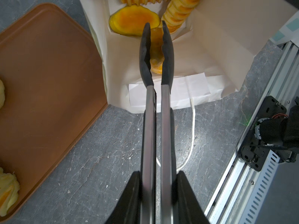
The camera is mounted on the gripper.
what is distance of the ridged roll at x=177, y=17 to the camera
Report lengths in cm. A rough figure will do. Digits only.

24

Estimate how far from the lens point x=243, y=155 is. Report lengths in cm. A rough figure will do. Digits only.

31

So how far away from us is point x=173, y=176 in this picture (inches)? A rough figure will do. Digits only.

3

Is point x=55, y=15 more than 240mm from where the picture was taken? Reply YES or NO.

YES

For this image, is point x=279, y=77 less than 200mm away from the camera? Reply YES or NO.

NO

